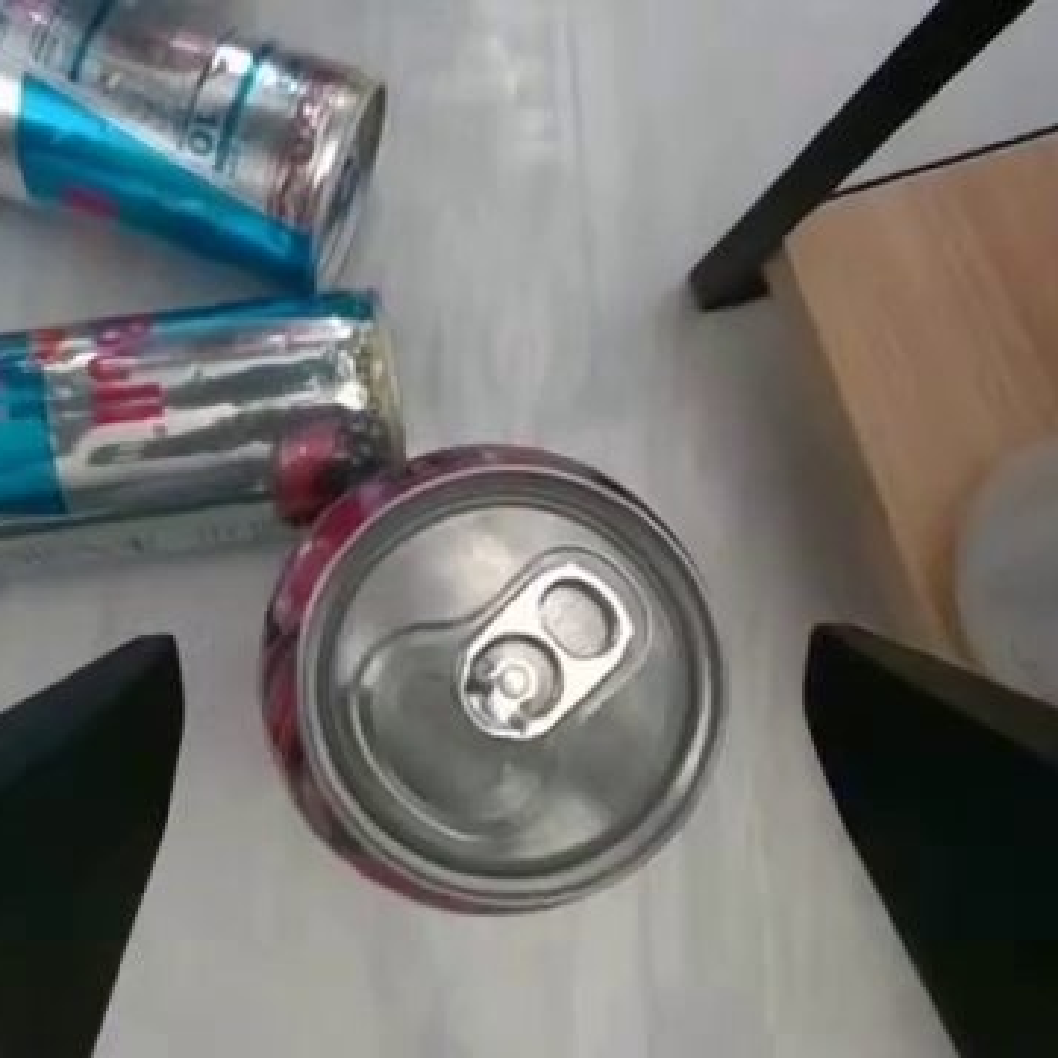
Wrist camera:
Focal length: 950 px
Suppose someone stood far beyond both objects, looking straight back toward the camera. Which would be nearer to them, the blue can @ 113,113 or the silver Coke can @ 492,659? -> the blue can
Would a person facing the camera see the silver Coke can @ 492,659 to the right of the blue can @ 113,113? -> no
With equal real widths, which would appear narrower in the image: the blue can @ 113,113 or the silver Coke can @ 492,659? -> the blue can
Would it be a mistake to describe the blue can @ 113,113 as being to the right of the silver Coke can @ 492,659 in this photo? -> yes
